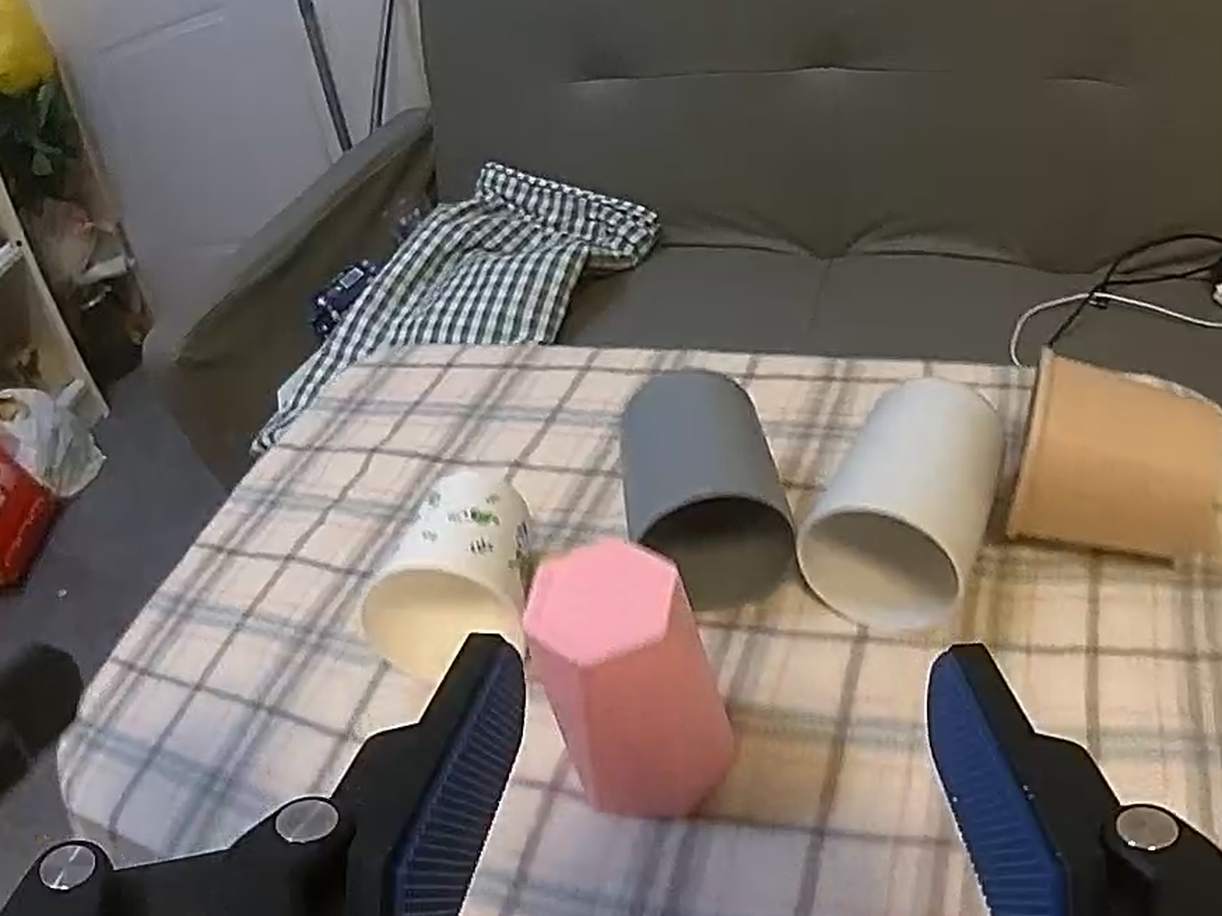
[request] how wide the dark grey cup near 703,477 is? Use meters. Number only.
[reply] 0.07
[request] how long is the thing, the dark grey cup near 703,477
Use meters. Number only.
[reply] 0.11
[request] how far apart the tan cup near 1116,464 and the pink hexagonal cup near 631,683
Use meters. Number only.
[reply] 0.21
